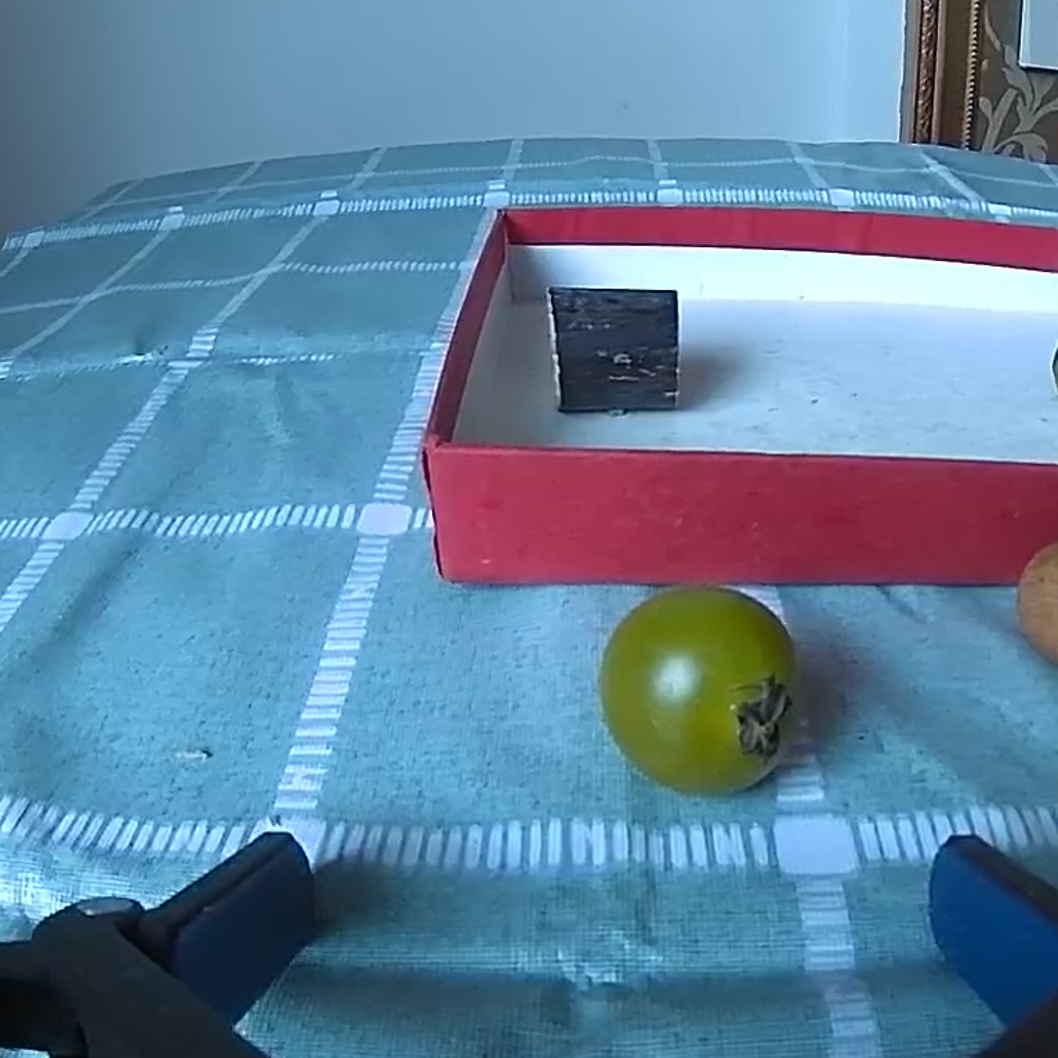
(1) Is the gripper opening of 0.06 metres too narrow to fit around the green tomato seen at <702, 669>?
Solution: no
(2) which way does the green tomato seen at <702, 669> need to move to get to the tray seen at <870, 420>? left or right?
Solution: right
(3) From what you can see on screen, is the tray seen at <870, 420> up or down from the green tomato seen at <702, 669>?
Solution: up
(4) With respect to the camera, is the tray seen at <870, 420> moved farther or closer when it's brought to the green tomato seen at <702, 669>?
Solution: closer
